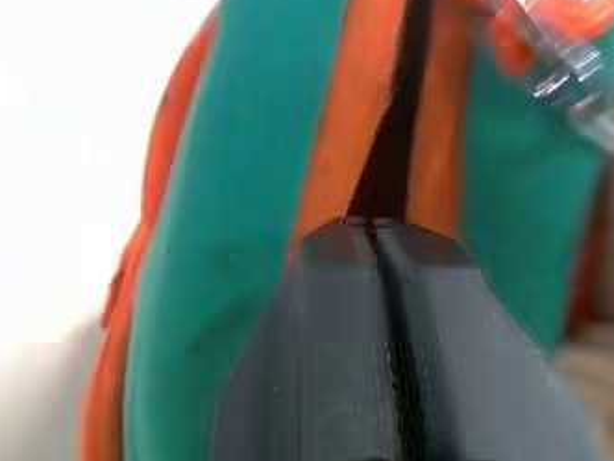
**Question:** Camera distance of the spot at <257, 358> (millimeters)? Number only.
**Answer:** 69

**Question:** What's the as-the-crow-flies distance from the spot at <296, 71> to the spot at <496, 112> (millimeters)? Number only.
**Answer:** 31

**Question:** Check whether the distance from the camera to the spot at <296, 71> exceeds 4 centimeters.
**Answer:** Yes.

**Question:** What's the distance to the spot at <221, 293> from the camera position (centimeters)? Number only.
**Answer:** 10.7

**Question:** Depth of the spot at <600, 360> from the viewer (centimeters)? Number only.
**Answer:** 11.7

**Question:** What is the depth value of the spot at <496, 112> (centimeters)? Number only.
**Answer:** 11.0

